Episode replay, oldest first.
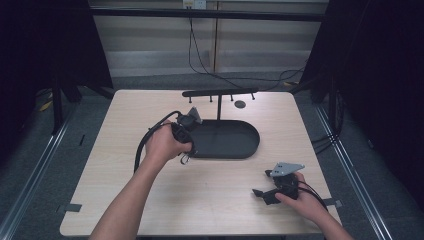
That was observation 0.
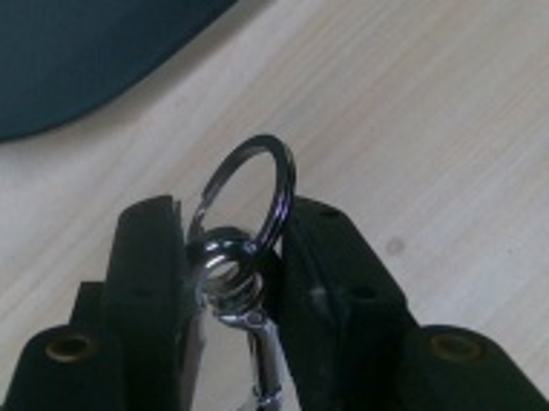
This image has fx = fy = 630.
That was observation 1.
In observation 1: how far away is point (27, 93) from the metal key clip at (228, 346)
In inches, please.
3.9 in
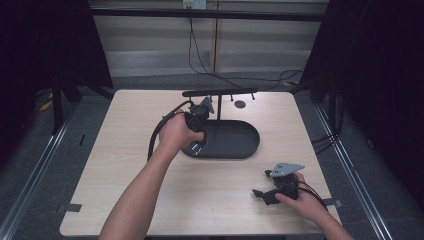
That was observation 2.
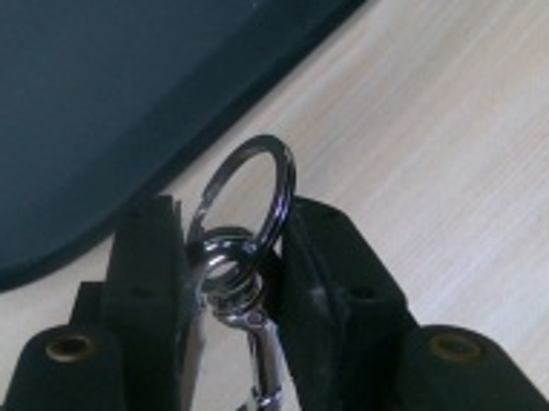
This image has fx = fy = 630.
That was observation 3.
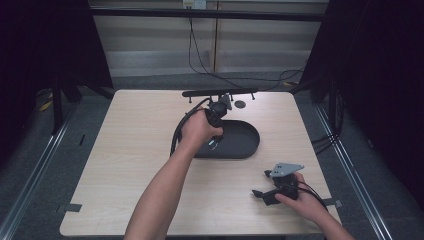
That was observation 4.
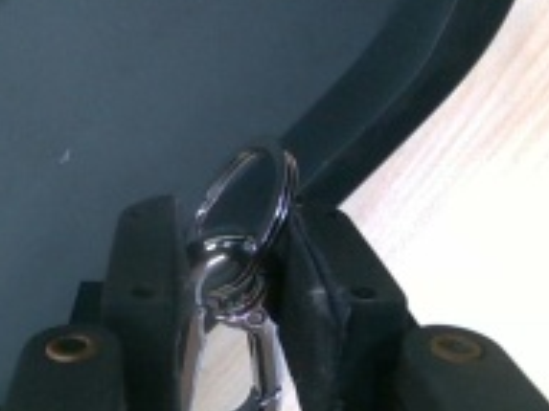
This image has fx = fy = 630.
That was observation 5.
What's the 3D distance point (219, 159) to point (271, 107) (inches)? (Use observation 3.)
1.0 in
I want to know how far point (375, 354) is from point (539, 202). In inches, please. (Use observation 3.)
7.3 in
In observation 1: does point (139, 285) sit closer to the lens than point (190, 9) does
yes
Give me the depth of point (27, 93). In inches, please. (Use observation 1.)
6.9 in
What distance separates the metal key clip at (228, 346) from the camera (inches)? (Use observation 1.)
7.8 in
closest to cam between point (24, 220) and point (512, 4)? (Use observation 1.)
point (24, 220)
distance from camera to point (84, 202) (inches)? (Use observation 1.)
7.2 in
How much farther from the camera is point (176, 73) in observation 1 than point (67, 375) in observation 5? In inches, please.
4.9 in
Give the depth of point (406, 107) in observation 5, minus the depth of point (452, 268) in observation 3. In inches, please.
-1.6 in
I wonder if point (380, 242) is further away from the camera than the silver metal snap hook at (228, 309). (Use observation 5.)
yes
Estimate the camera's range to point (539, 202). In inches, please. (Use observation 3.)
9.7 in
